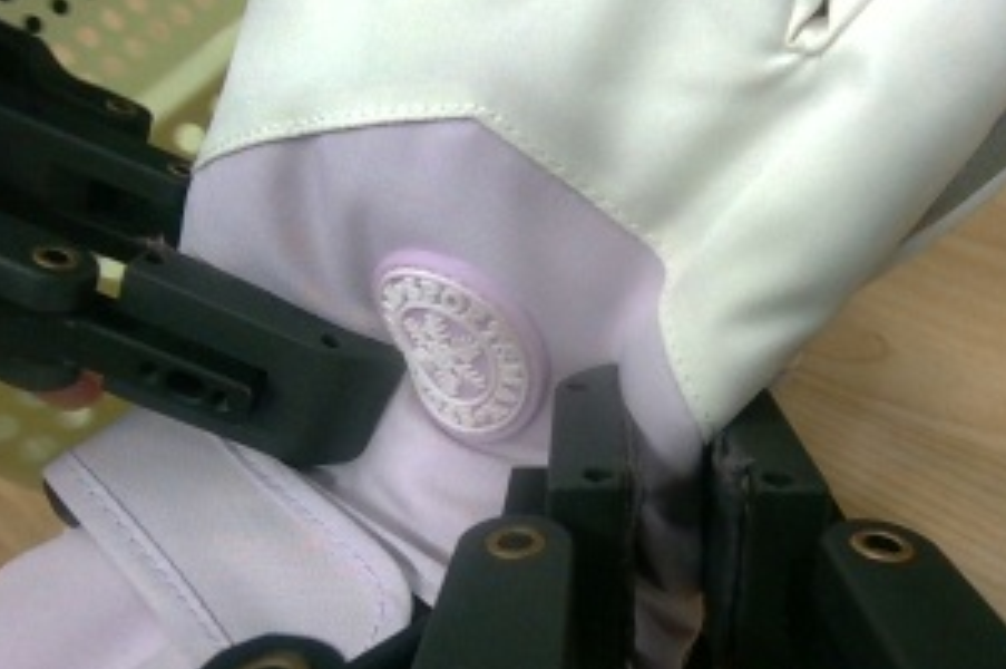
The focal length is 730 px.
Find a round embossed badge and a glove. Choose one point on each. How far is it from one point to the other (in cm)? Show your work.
Round embossed badge: at (462, 336), depth ~ 9.1 cm
Glove: at (556, 188), depth ~ 8.0 cm
Gap in the image plane ~ 1.9 cm
Depth gap = 9.1 - 8.0 = 1.1 cm
Total distance = sqrt(gap in the image plane**2 + depth gap**2) = sqrt(1.9**2 + 1.1**2) = 2.2 cm
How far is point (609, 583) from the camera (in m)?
0.076
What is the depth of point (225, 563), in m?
0.099
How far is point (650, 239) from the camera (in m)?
0.082
